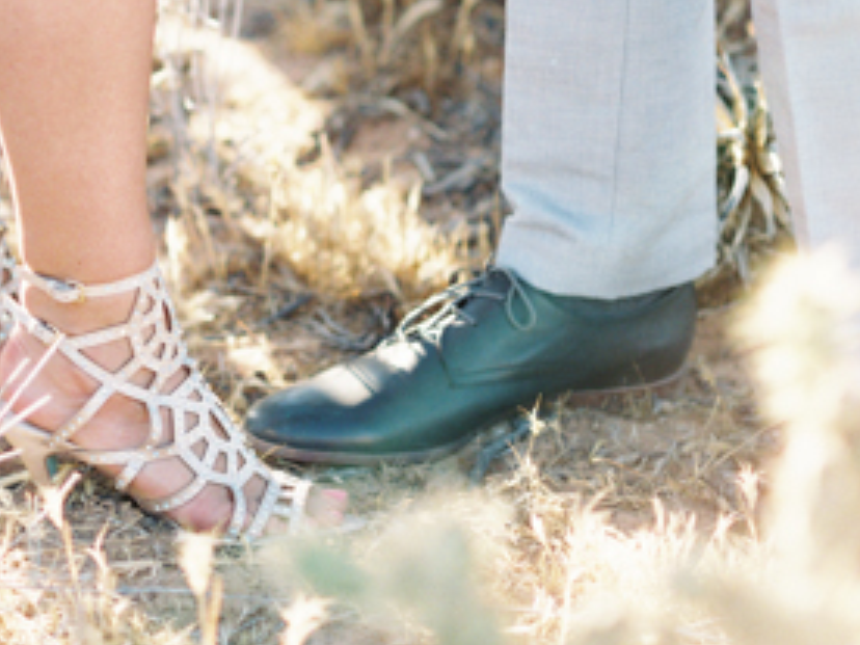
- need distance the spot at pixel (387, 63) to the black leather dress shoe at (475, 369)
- About 47 centimetres, straight-line.
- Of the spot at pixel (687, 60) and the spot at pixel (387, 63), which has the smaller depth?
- I'd say the spot at pixel (687, 60).
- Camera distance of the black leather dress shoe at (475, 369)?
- It's about 163 centimetres away.
